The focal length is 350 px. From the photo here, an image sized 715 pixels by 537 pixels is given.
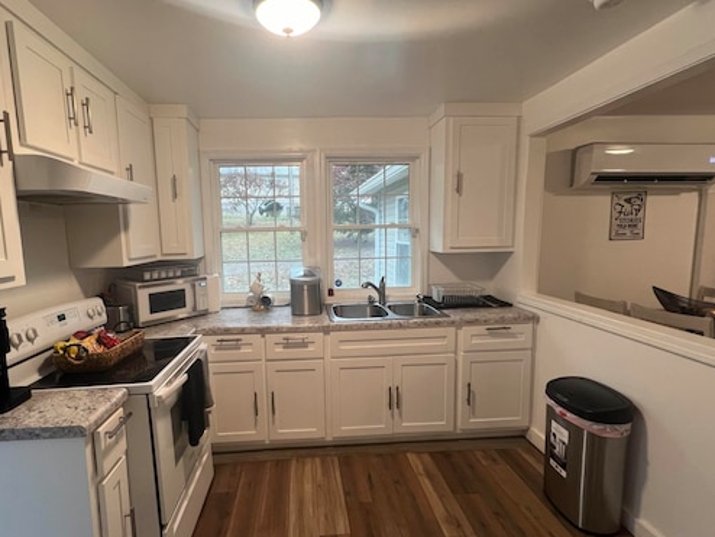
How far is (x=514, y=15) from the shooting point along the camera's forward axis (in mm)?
1554

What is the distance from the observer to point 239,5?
52.0 inches

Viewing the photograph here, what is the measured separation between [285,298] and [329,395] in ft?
3.02

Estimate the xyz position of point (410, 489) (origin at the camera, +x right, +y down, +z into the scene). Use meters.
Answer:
(0.29, 1.30, 2.06)

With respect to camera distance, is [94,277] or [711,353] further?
[94,277]

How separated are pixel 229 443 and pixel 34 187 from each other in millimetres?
1872

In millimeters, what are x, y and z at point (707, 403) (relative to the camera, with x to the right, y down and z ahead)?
(1383, 544, 1554)

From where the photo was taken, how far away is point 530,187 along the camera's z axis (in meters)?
2.64

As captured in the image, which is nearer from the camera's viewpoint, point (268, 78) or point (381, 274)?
point (268, 78)

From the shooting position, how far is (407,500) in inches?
77.7

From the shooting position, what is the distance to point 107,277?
2.20 metres

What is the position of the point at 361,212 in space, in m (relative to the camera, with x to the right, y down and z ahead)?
(0.00, -0.47, 2.97)

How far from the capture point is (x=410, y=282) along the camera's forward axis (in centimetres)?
307

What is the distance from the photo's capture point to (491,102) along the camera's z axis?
2.60 m

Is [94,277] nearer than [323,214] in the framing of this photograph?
Yes

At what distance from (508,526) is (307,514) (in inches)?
40.7

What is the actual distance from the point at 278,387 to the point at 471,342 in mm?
1343

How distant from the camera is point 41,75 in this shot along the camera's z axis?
4.12 feet

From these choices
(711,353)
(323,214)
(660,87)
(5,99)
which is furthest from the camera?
(323,214)

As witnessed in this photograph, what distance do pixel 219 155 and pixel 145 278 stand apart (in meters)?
1.13

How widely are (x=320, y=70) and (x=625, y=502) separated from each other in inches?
109

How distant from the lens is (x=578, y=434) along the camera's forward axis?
1826mm

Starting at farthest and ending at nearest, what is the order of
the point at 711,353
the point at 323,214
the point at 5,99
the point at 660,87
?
1. the point at 323,214
2. the point at 660,87
3. the point at 711,353
4. the point at 5,99
